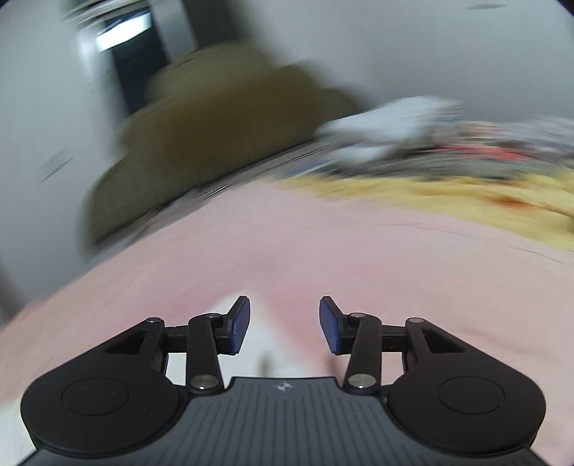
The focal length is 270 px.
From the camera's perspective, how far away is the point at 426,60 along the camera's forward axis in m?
1.253

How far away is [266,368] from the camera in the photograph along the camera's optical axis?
203mm

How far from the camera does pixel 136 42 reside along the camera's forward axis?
113.8 centimetres

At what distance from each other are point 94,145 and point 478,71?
2220 mm

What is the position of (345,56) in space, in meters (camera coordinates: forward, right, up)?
(1.661, 0.441, 1.429)

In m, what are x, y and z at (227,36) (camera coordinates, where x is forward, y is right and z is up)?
(1.329, -0.392, 1.342)

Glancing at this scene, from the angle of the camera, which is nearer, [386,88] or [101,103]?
[101,103]

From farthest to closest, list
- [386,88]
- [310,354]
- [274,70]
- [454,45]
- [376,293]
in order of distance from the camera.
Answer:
1. [386,88]
2. [274,70]
3. [454,45]
4. [376,293]
5. [310,354]

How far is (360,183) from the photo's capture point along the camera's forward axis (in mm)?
547

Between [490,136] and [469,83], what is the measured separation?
0.877 m

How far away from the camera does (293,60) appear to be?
1542mm

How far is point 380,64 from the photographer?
1.612 meters

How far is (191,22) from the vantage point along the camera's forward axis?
3.947ft

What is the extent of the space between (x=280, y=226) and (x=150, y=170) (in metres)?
1.218

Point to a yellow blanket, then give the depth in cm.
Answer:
[448, 194], 37.7 cm

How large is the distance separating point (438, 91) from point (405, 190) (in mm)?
1453

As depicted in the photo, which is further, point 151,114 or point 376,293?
point 151,114

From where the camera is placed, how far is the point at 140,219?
136.6 centimetres
